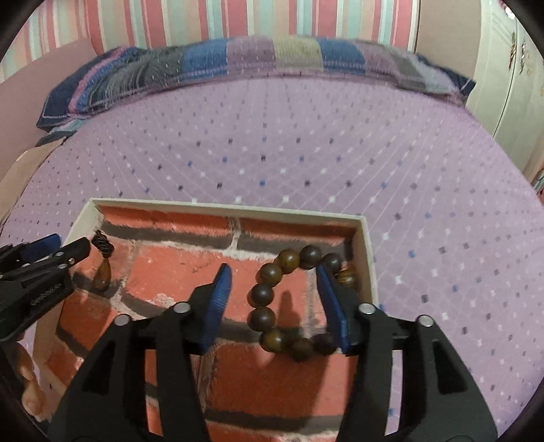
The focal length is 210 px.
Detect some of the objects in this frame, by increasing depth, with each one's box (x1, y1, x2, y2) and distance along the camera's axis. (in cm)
- brown bead bracelet: [247, 245, 356, 362], 14.3 cm
- brown teardrop pendant: [92, 258, 111, 291], 16.5 cm
- brick-patterned tray: [34, 199, 378, 442], 19.7 cm

